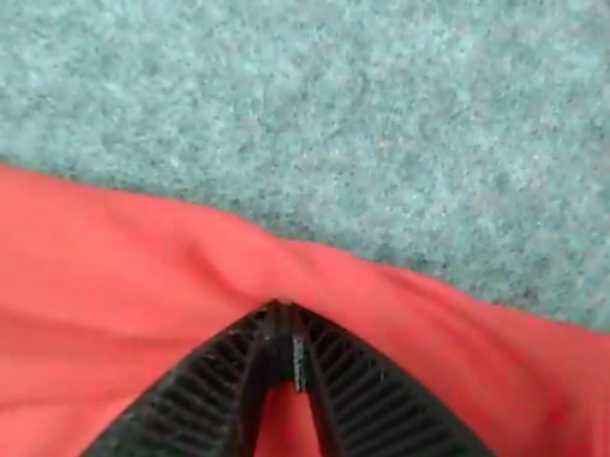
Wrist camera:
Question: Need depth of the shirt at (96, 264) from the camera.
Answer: Approx. 0.12m

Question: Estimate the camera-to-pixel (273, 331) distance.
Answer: Approx. 0.11m

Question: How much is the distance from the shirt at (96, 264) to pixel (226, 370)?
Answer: Approx. 0.04m

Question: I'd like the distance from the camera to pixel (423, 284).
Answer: Approx. 0.12m

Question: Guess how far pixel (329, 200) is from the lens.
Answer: Approx. 0.12m

